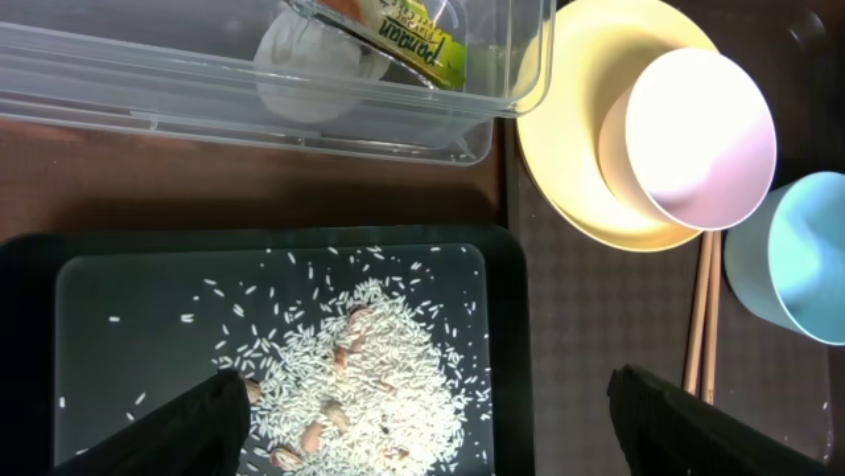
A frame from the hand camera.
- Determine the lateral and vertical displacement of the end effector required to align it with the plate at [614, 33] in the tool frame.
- Right by 14.0 centimetres and up by 7.0 centimetres
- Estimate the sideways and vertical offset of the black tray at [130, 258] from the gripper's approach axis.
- Left by 16.5 centimetres and down by 4.2 centimetres
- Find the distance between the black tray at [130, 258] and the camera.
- Approx. 23.8 centimetres
